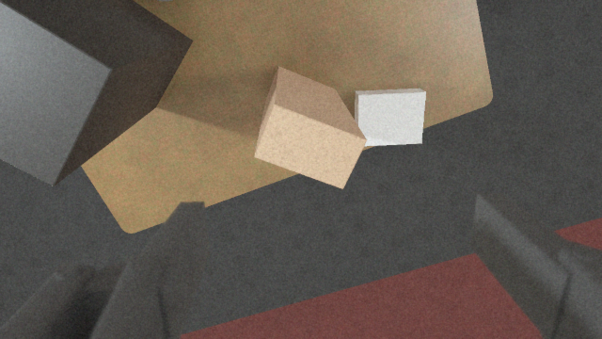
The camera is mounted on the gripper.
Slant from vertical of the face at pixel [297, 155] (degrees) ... 90
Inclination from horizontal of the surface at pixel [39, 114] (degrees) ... 0
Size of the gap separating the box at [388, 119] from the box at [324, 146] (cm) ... 2.6
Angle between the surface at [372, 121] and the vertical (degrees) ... 90
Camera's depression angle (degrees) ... 67
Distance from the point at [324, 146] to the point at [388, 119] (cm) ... 21.2
